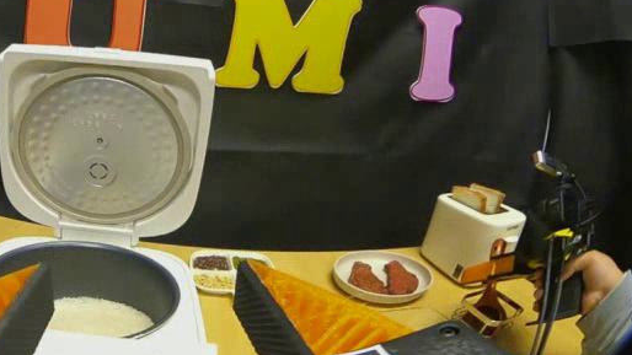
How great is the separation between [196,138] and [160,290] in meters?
0.19

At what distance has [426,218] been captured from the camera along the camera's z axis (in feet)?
3.60

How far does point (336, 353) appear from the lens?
3.85 inches

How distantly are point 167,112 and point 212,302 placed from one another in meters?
0.35

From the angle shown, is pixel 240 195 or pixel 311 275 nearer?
pixel 311 275

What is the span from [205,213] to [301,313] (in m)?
0.83

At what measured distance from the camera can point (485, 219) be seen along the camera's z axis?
2.251 ft

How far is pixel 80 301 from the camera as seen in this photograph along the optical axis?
390 mm

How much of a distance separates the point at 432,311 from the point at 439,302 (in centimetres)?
3.8

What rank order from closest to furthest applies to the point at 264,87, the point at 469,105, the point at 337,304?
the point at 337,304, the point at 264,87, the point at 469,105

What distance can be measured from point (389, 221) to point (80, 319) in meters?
0.85

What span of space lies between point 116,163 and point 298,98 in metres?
0.59

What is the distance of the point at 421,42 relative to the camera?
948 millimetres

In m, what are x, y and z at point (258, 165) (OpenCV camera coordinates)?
(-0.134, -0.033, 0.919)

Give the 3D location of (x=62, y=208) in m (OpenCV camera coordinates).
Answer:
(-0.272, 0.050, 0.368)

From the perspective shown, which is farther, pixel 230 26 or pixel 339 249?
pixel 339 249

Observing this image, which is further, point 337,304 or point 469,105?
point 469,105

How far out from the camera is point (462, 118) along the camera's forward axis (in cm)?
104.9

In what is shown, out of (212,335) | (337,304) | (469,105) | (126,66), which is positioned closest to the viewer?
(337,304)

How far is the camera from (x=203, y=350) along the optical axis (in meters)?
0.22

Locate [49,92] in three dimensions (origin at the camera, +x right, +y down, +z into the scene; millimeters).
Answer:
(-251, -87, 303)

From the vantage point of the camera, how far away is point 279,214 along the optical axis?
98.5 cm

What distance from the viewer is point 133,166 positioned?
14.82 inches
